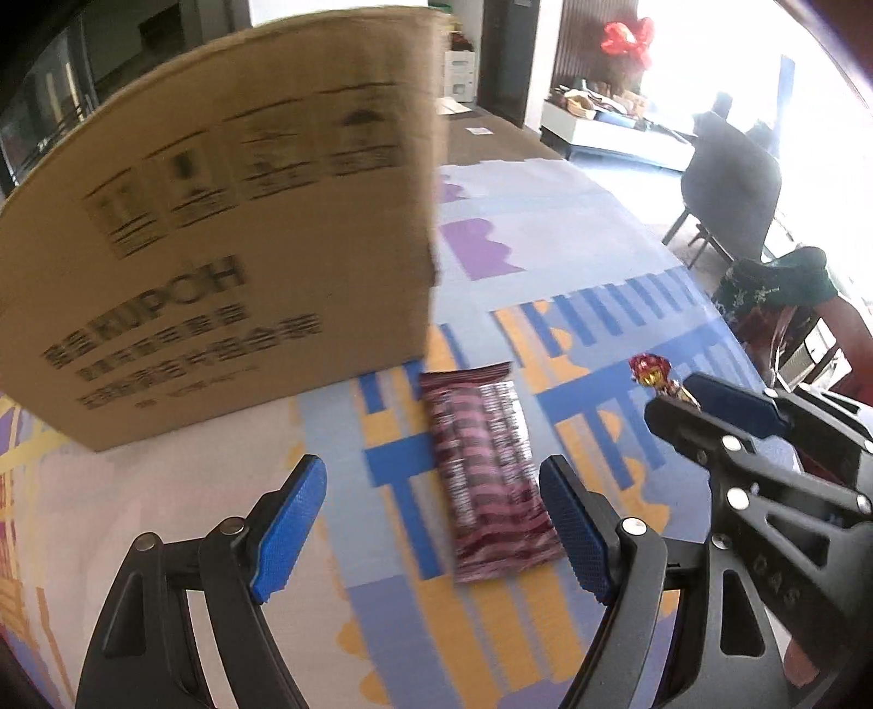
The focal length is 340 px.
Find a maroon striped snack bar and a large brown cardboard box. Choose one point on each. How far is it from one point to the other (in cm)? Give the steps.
Maroon striped snack bar: at (504, 533), depth ≈ 12.1 cm
Large brown cardboard box: at (222, 245), depth ≈ 7.2 cm
Gap in the image plane ≈ 13.0 cm
Depth gap = 12.1 - 7.2 = 4.9 cm
Distance = √(gap in the image plane² + depth gap²) = √(13.0² + 4.9²) = 13.9 cm
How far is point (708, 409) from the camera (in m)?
0.11
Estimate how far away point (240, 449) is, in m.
0.14
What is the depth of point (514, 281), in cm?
19.8
